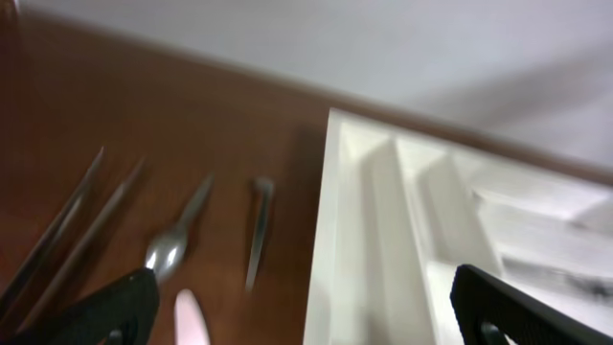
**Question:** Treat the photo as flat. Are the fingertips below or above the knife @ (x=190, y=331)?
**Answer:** above

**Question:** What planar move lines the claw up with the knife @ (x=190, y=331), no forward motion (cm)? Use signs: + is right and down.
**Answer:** [-8.3, 12.6]

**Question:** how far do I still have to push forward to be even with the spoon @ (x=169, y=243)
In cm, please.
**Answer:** 13.2

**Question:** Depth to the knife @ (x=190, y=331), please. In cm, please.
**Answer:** 22.0

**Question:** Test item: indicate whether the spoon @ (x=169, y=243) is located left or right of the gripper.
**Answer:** left

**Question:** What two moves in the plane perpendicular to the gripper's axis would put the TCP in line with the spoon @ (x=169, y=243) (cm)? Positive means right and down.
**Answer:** [-11.4, 9.2]

